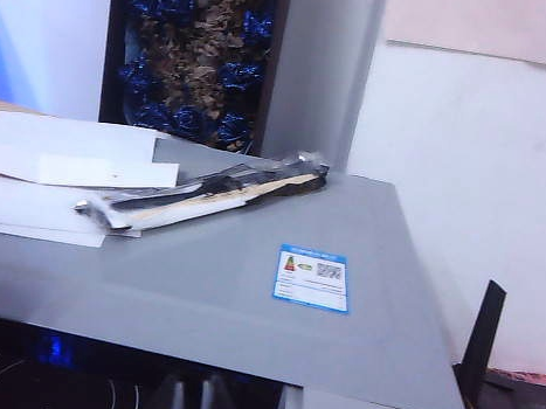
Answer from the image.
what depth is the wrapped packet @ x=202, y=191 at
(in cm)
39.6cm

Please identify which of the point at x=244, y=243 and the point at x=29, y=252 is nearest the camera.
the point at x=29, y=252

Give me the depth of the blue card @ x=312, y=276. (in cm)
33.7cm

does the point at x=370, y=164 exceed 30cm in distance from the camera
yep

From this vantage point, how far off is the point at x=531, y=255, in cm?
65.6cm

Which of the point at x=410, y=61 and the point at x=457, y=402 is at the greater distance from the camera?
the point at x=410, y=61

